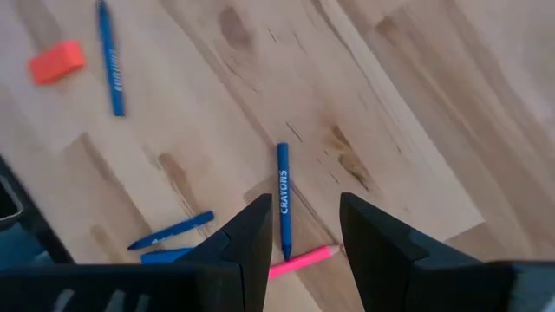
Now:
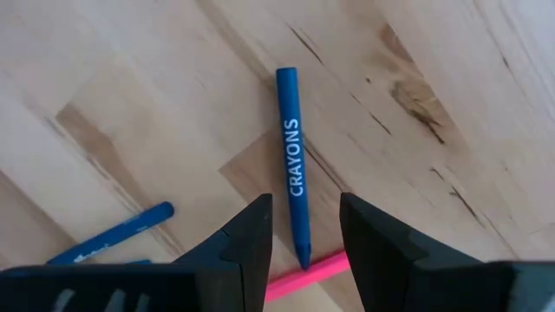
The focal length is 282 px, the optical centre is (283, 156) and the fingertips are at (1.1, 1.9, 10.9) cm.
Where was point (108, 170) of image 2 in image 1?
[180, 190]
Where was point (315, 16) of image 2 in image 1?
[299, 118]
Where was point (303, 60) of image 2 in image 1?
[291, 139]
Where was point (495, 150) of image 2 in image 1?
[398, 197]
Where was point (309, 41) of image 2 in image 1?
[295, 129]
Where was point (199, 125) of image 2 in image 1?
[234, 169]
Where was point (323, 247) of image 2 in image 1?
[300, 248]
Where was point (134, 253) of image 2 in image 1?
[187, 241]
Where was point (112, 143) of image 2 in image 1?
[185, 175]
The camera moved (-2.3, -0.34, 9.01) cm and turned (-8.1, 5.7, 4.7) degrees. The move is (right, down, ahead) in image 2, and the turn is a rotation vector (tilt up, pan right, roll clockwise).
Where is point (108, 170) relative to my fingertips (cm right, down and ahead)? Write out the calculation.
Match in image 1: (180, 190)
Lens distortion: small
Corrected for the turn = (180, 190) rotated by (8.1, -5.7, -4.7) degrees = (150, 160)
Shift in x = 150 − 108 = 42 px
Pixels from centre = 150 − 283 = -133 px
Depth = (focal length × move right − pixels from centre × move ahead) / shift = (282 × (-2.3) − (-133) × 9.01) / 42 = (-648.6 − (-1198.33)) / 42 = 549.73 / 42 = 13.1 cm
Right of the camera = (x − centre x) × depth / focal length = (108 − 283) × 13.1 / 282 = -8.1 cm
Down from the camera = (y − centre y) × depth / focal length = (170 − 156) × 13.1 / 282 = 0.7 cm
From the fingertips = (right, down, depth) − fingertips = (-8.1, 0.7, 13.1) − (1.1, 1.9, 10.9) = (-9.2, -1.2, 2.2) cm
Is that point where the fingertips would close? no
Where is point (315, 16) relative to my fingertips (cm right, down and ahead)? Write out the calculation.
Match in image 1: (299, 118)
Lens distortion: small
Corrected for the turn = (299, 118) rotated by (8.1, -5.7, -4.7) degrees = (266, 76)
Shift in y = 76 − 16 = 60 px
Pixels from centre = 76 − 156 = -80 px
Depth = (focal length × move down − pixels from centre × move ahead) / shift = (282 × (-0.34) − (-80) × 9.01) / 60 = (-95.88 − (-720.8)) / 60 = 624.92 / 60 = 10.4 cm
Right of the camera = (x − centre x) × depth / focal length = (315 − 283) × 10.4 / 282 = 1.2 cm
Down from the camera = (y − centre y) × depth / focal length = (16 − 156) × 10.4 / 282 = -5.2 cm
From the fingertips = (right, down, depth) − fingertips = (1.2, -5.2, 10.4) − (1.1, 1.9, 10.9) = (0.1, -7.1, -0.5) cm
Is that point where the fingertips would close? no
